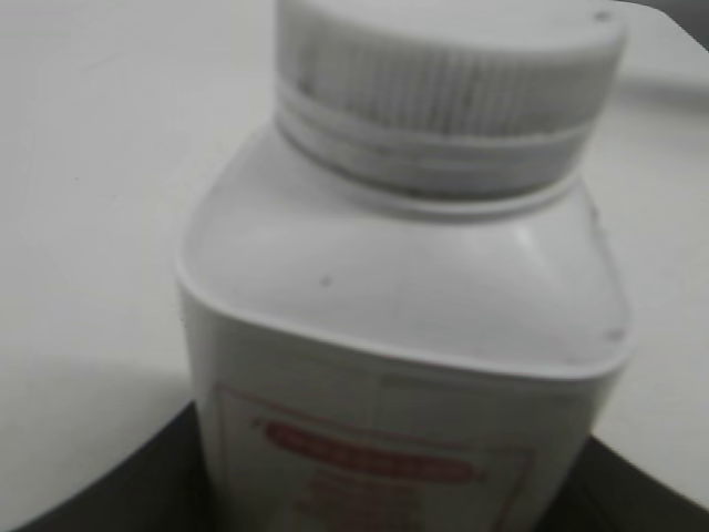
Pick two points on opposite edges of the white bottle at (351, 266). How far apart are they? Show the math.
Physical size ≈ 17.4 cm
Opposite edges: (178, 266), (610, 266)
Size in the image = 610 - 178 = 432 px
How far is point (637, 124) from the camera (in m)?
0.35
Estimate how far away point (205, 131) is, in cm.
28.4
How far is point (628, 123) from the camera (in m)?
0.35
